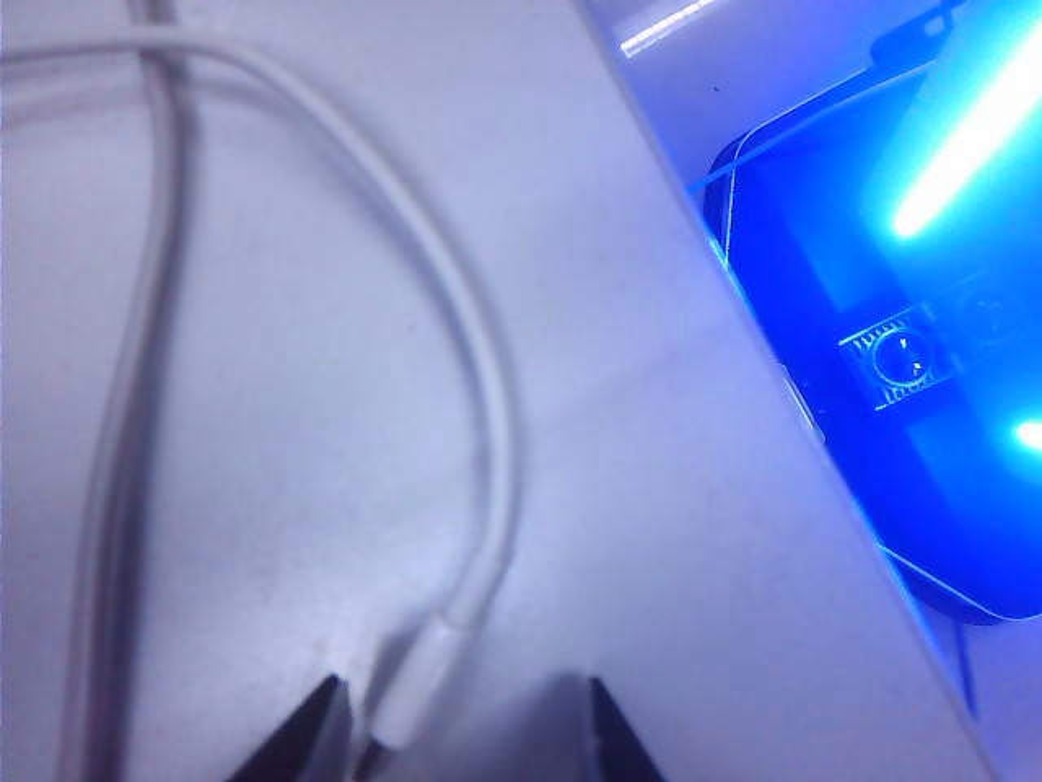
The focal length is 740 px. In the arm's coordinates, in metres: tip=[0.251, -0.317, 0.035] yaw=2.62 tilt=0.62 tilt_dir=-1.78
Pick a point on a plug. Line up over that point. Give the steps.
Plug: pixel (415, 681)
Where the gripper would land: (494, 657)
Error right in the image ≈ -0.011 m
Error up in the image ≈ -0.004 m
Image right, in the arm's axes = (cos(yaw), sin(yaw)) = (cos(2.62), sin(2.62)) = (-0.867, 0.498)
Image up, in the arm's axes = (-sin(yaw), cos(yaw)) = (-0.498, -0.867)
Move = error right × image right + error up × image up = -0.011 × (-0.867, 0.498) + (-0.004) × (-0.498, -0.867) = (0.012, -0.002) m
New position = tip + move = (0.251, -0.317) + (0.012, -0.002) = (0.263, -0.319) m
Length of the move = √(0.012² + (-0.002)²) = 0.012 m
Lined up before moving (within 0.02 m)? 0.012 < 0.02, so yes
